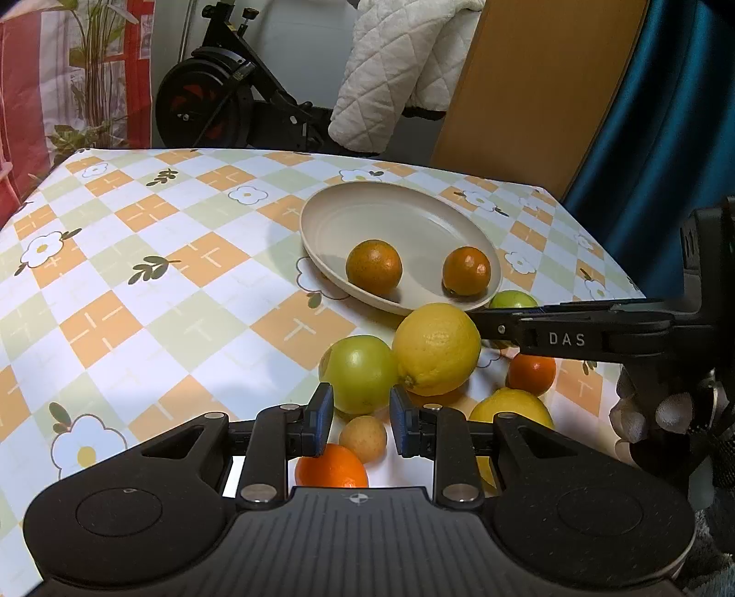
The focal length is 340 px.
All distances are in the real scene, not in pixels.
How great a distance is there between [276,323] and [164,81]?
133.7 centimetres

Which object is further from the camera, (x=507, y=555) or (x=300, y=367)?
(x=300, y=367)

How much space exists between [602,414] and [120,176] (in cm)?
60.5

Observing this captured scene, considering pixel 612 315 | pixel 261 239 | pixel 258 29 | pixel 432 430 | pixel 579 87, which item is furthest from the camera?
pixel 258 29

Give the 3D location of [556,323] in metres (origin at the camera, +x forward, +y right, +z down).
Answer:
(0.159, 0.104, 0.006)

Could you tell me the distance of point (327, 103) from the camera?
120.2 cm

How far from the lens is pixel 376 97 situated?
0.711 meters

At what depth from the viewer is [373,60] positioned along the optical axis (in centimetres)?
66.4

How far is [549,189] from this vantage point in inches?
25.77

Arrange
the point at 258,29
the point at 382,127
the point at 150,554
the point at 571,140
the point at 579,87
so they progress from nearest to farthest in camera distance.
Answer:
the point at 150,554 → the point at 579,87 → the point at 571,140 → the point at 382,127 → the point at 258,29

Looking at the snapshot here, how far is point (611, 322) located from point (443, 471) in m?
0.125

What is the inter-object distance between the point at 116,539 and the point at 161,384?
175 mm

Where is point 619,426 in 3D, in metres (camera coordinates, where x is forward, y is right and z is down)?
(0.163, 0.167, 0.074)

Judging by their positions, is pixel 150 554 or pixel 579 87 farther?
pixel 579 87

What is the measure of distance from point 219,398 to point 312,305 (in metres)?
0.104

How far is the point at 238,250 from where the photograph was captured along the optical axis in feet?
0.950

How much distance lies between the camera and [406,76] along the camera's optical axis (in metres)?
0.671

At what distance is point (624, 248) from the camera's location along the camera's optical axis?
1.759 ft

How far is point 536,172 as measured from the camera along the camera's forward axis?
63.9 centimetres

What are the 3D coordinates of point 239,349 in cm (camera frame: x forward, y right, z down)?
(22.4, -8.2, 2.6)

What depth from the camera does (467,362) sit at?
204 mm

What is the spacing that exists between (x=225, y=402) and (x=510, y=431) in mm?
168

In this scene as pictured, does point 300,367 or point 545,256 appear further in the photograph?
point 545,256
